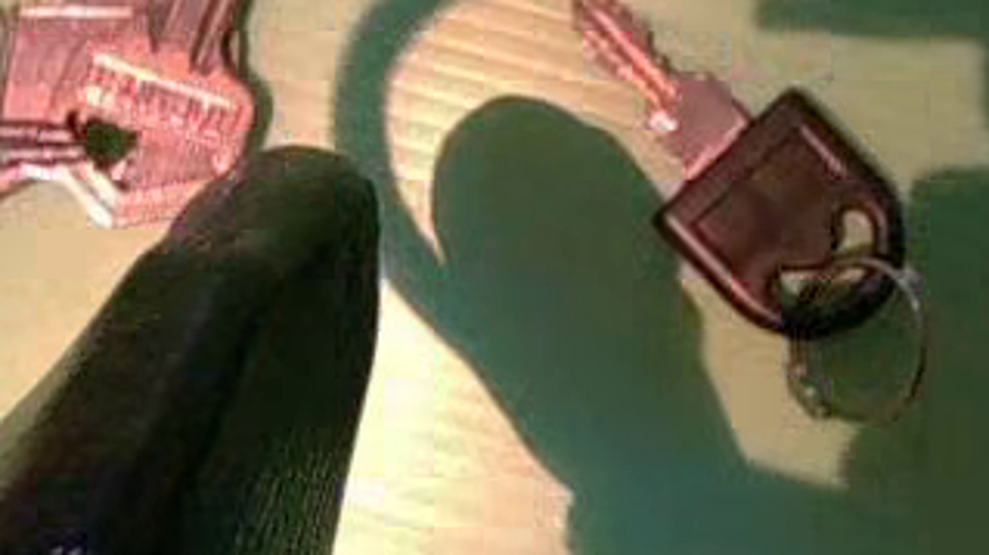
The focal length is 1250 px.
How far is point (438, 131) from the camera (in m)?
0.139
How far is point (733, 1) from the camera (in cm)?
13.6
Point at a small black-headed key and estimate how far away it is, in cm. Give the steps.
Position in the image: (767, 206)
Opposite edges: (655, 222), (791, 91)
Apparent span = sqrt((791 - 655)^2 + (222 - 91)^2) = 189 px
True span: about 2.0 cm
Depth = focal length * true span / apparent span = 1250 * 2.0 / 189 = 13.2 cm
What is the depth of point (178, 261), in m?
0.078
